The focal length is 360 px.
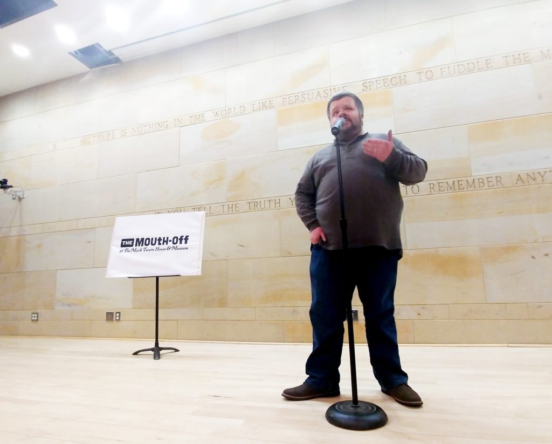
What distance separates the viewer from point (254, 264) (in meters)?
3.58

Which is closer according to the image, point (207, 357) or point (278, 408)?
point (278, 408)

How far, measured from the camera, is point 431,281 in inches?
121

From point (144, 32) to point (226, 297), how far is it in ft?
10.3

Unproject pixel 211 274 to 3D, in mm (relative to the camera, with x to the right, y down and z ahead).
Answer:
(-672, 545, 3715)

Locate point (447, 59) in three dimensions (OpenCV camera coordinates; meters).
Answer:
(1.62, -1.53, 3.36)

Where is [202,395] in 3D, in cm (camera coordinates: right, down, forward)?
(-35, 84, 173)

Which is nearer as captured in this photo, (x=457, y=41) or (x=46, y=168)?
(x=457, y=41)

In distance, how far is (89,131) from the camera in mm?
4562

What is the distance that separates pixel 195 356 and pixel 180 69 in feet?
10.7

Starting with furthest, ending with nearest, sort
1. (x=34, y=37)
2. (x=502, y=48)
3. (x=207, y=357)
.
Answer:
(x=34, y=37), (x=502, y=48), (x=207, y=357)

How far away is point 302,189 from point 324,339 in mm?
724

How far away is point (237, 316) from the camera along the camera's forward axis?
355 cm

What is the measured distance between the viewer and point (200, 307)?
12.1ft

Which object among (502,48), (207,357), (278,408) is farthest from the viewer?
(502,48)

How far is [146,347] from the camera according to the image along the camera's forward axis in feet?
11.1

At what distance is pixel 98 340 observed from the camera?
3900mm

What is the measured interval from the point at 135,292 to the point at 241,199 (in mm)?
1581

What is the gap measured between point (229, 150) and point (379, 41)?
188cm

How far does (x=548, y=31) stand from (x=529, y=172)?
1.32m

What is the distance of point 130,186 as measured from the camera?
13.8ft

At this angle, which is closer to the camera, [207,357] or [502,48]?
[207,357]

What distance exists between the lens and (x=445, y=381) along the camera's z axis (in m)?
1.88
